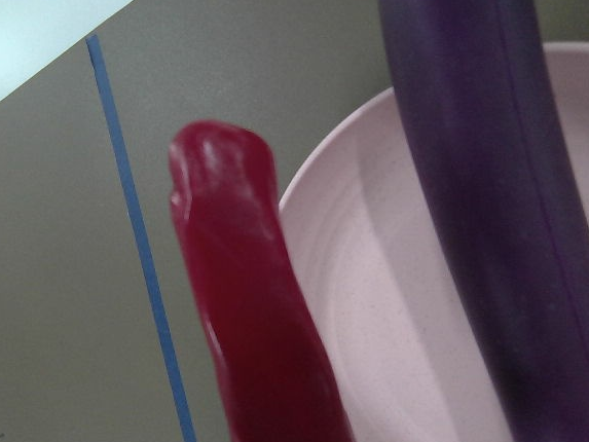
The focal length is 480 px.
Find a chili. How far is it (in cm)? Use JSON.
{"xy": [259, 356], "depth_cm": 14.1}
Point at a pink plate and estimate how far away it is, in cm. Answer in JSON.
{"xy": [405, 335], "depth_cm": 20.5}
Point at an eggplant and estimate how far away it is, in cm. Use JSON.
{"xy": [485, 203], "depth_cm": 13.5}
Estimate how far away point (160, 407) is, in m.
0.301
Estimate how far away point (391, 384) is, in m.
0.211
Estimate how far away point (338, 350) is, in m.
0.221
